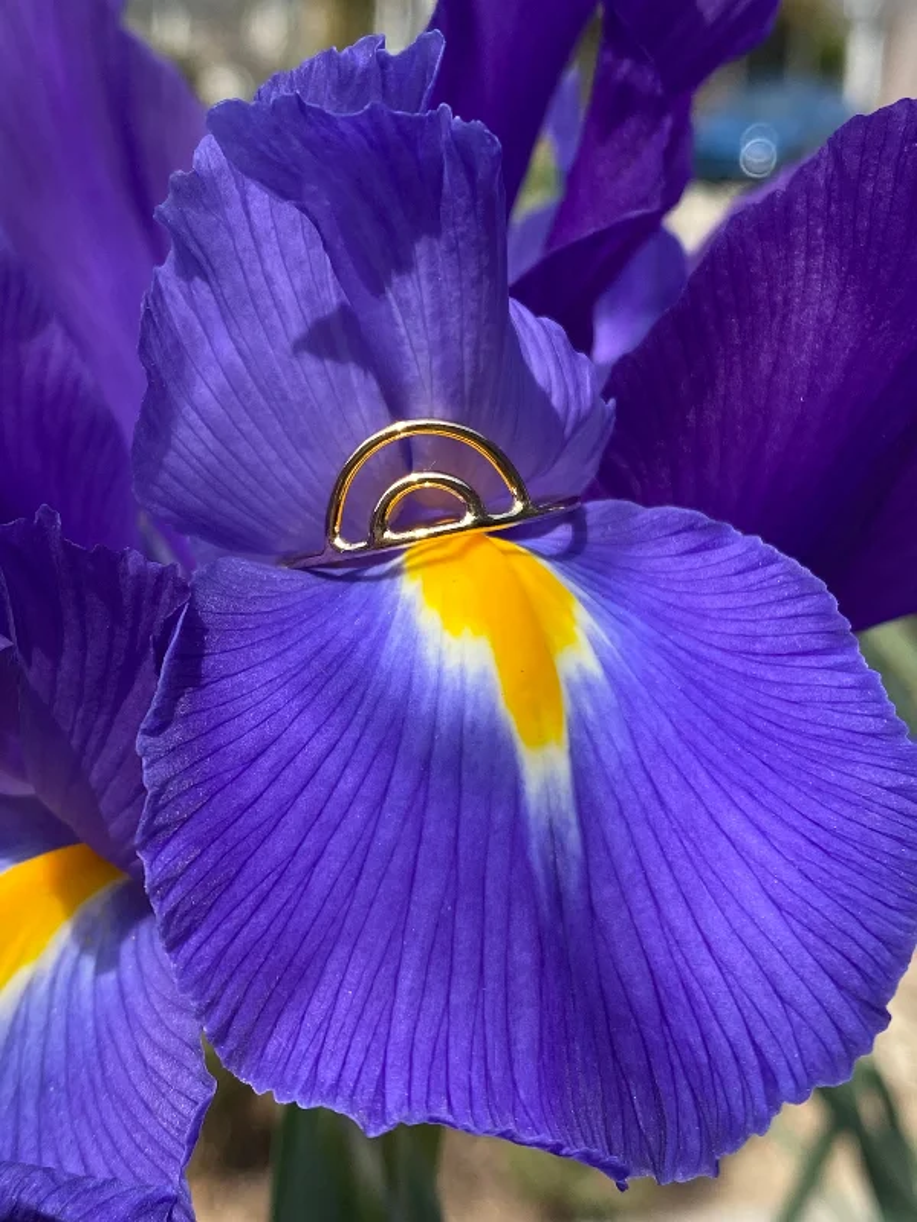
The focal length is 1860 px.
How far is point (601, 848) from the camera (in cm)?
11.5
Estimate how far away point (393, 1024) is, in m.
0.110
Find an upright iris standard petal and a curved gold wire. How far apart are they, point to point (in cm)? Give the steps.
Upright iris standard petal: at (341, 321), depth ~ 12.0 cm
Curved gold wire: at (422, 481), depth ~ 12.4 cm
Difference across the image ~ 1.1 cm
Depth difference = 12.4 - 12.0 = 0.4 cm
Distance = sqrt(difference across the image**2 + depth difference**2) = sqrt(1.1**2 + 0.4**2) = 1.2 cm
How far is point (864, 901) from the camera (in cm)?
11.5
